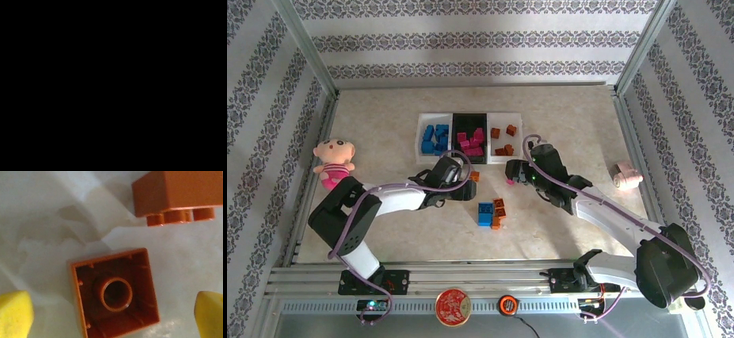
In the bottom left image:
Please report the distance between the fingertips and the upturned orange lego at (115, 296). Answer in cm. Around 0.5 cm
